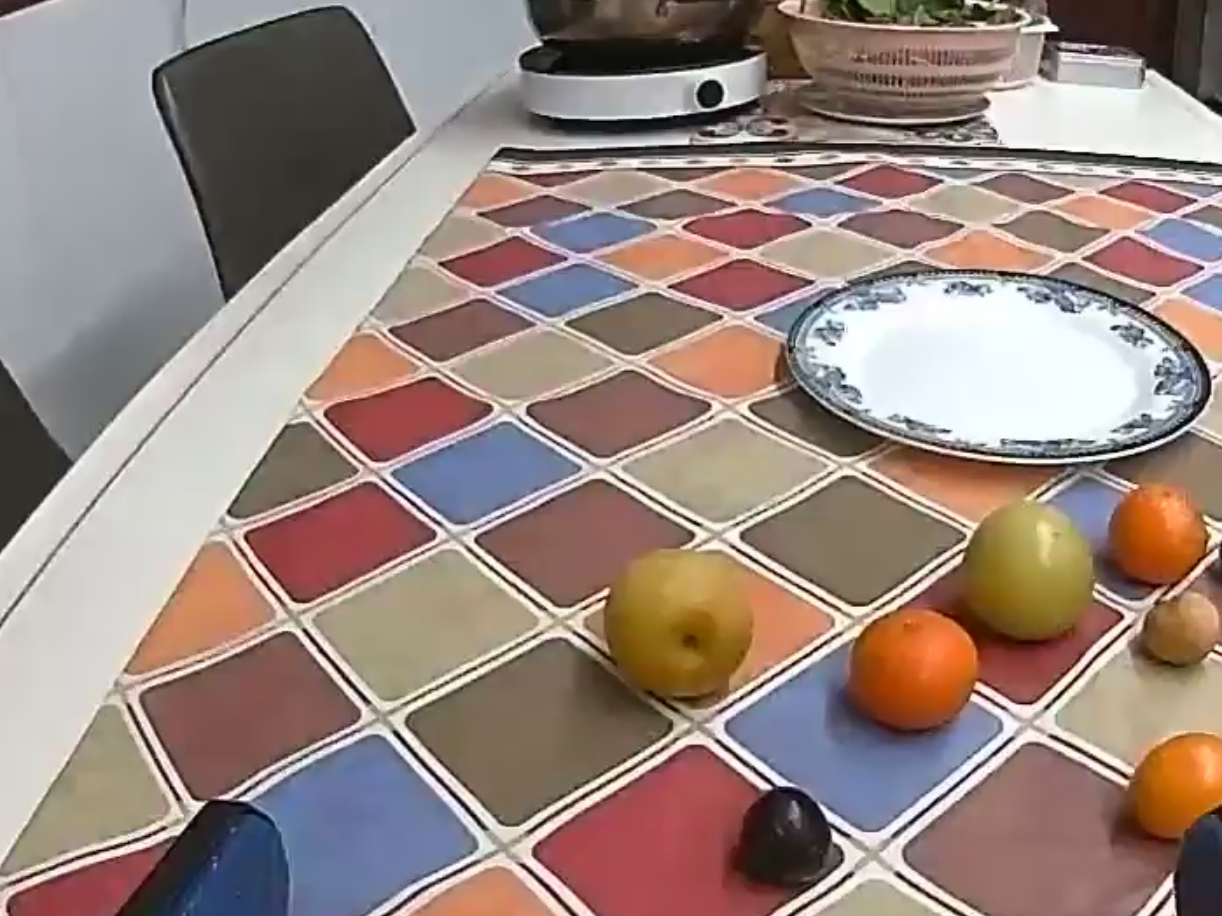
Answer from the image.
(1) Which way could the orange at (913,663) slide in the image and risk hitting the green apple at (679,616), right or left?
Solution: Left
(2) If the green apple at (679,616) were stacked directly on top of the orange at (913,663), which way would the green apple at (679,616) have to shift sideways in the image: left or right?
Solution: Right
